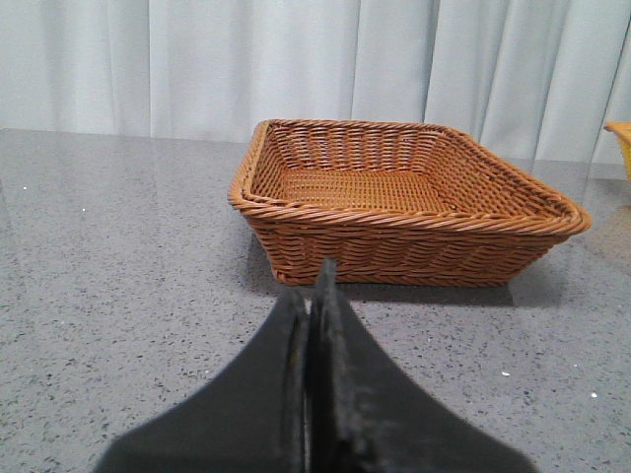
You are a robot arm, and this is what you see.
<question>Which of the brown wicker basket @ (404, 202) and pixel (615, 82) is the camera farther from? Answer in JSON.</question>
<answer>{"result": "pixel (615, 82)"}</answer>
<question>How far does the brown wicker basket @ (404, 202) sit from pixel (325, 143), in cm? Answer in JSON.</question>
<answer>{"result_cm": 15.2}</answer>
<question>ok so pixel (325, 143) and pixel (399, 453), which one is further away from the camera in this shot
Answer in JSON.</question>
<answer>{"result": "pixel (325, 143)"}</answer>
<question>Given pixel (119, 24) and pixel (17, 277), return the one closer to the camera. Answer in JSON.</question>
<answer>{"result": "pixel (17, 277)"}</answer>
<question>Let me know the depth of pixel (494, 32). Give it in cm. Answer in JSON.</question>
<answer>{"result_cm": 72.8}</answer>
